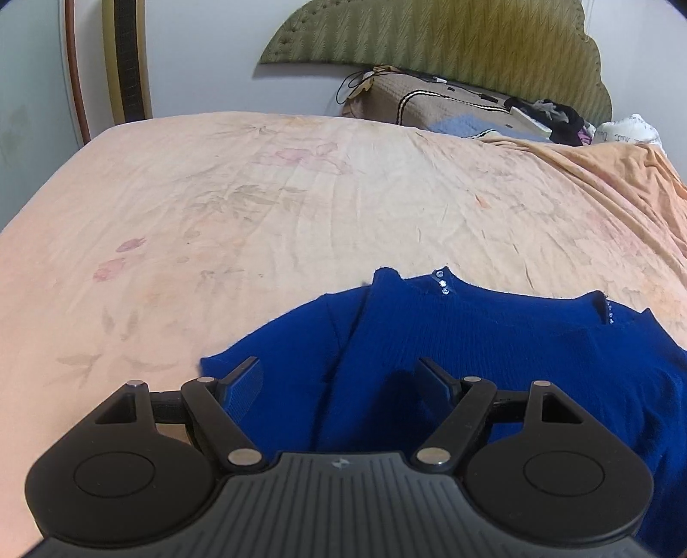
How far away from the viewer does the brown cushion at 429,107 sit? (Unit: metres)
0.727 metres
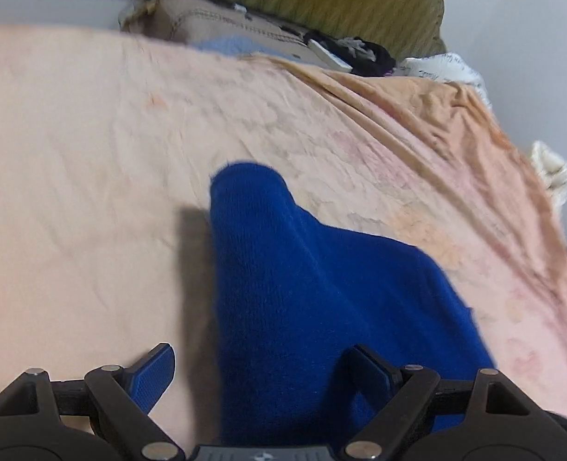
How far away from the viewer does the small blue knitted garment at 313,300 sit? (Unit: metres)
0.145 metres
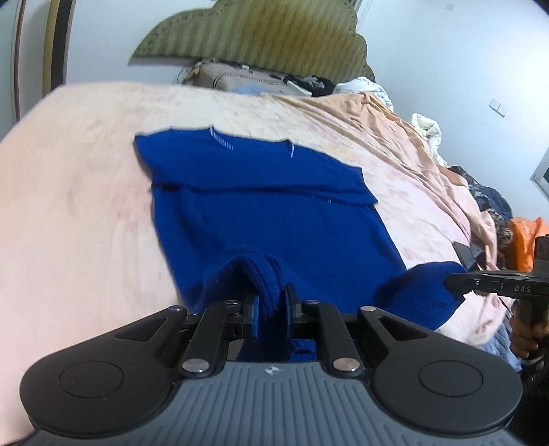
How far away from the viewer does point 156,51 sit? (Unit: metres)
1.048 metres
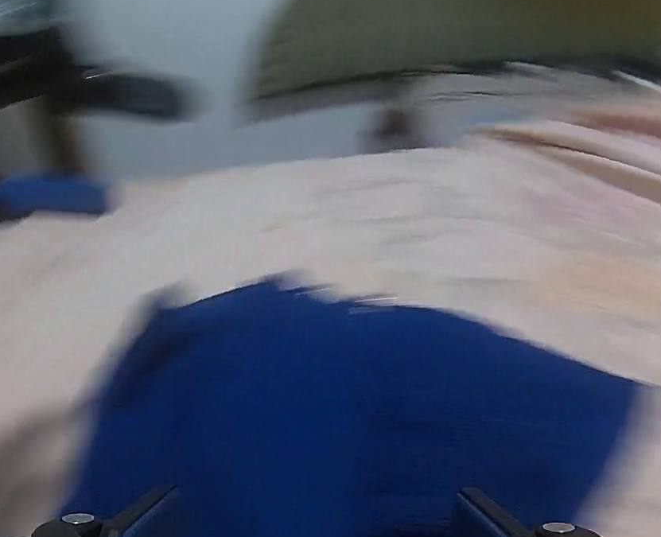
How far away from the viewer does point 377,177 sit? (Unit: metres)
0.627 metres
